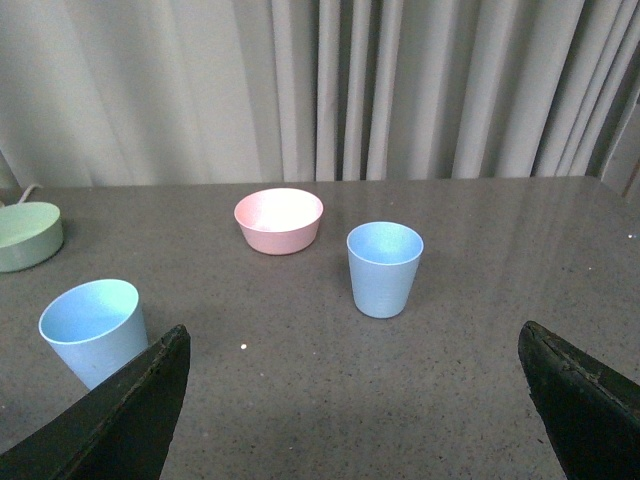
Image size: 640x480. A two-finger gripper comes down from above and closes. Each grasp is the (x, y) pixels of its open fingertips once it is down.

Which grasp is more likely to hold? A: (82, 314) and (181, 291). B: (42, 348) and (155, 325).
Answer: B

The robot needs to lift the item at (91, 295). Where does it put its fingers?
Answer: [[42, 357], [152, 310]]

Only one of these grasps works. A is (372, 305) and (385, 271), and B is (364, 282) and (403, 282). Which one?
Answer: A

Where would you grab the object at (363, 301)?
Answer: [[342, 280], [425, 283]]

